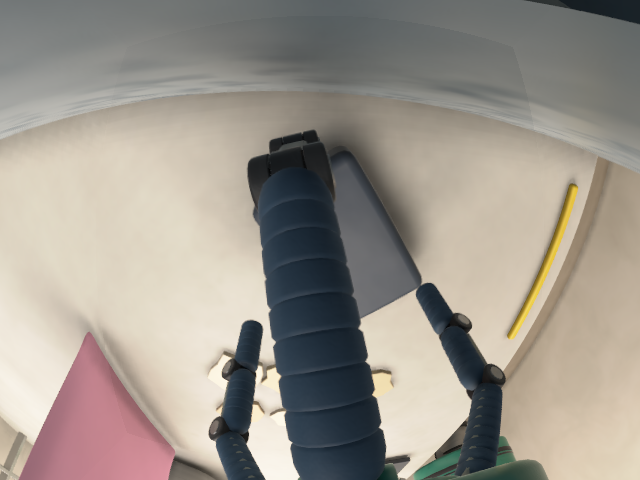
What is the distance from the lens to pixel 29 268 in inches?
8.95

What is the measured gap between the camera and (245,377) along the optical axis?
14.7 centimetres

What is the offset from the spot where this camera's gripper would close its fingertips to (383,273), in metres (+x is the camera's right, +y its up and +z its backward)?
(0.043, -0.008, -0.036)

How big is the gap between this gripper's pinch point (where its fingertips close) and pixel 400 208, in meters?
0.089

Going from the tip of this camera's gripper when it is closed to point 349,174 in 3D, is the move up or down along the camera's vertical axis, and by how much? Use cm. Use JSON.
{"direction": "up", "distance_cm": 5.8}

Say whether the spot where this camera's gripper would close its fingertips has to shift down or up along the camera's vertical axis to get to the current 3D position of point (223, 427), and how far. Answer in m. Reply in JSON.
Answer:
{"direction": "down", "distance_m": 0.078}

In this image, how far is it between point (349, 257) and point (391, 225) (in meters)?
0.037

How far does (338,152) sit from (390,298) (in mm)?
122

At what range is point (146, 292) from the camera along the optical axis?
250mm

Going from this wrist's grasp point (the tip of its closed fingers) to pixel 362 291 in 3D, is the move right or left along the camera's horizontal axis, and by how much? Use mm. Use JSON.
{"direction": "right", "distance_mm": 28}

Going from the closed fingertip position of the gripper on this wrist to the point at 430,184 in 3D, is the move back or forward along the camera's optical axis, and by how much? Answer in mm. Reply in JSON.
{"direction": "forward", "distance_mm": 42}

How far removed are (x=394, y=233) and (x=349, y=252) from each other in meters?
0.035

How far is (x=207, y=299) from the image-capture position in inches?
10.10

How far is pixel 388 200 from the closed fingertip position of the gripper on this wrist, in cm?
8.4

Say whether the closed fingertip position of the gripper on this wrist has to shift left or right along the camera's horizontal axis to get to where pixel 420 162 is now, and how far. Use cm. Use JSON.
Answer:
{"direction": "right", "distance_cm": 7.3}

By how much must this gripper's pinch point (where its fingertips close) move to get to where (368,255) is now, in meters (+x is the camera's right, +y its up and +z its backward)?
(0.030, 0.006, -0.028)

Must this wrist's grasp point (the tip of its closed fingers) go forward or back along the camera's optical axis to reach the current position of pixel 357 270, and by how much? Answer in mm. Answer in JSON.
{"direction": "forward", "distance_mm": 33}

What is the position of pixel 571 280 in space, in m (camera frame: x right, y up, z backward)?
(1.633, -0.263, -1.335)

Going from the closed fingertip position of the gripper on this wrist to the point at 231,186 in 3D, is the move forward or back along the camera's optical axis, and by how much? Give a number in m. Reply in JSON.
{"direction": "forward", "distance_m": 0.033}

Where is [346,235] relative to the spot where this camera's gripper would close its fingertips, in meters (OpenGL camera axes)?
(0.013, 0.020, -0.019)
